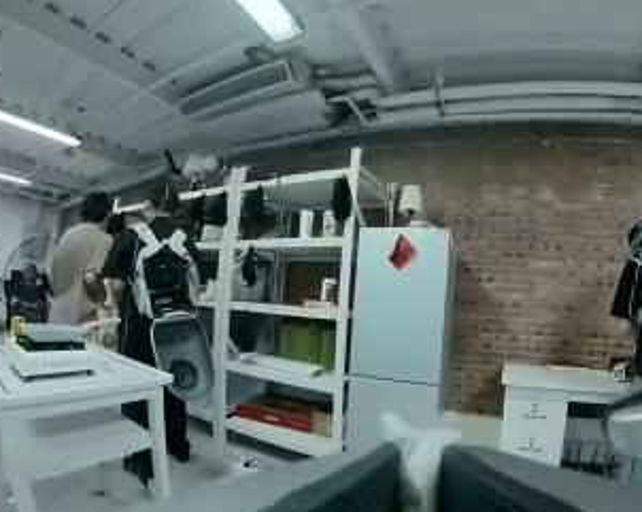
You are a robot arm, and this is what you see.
> distance camera the crumpled white scrap at (413, 472)
I need it in m. Roughly is fine. Tell me briefly.
0.1 metres, roughly.
> Find the depth of the point at (396, 156). I need it in m. Roughly is fine. Tell me briefly.
About 2.5 metres.
> Roughly how far is the point at (500, 137) from the crumpled white scrap at (413, 472) in the actual scene? I need it in m. Roughly is fine. Tell me briefly.
Just about 2.5 metres.
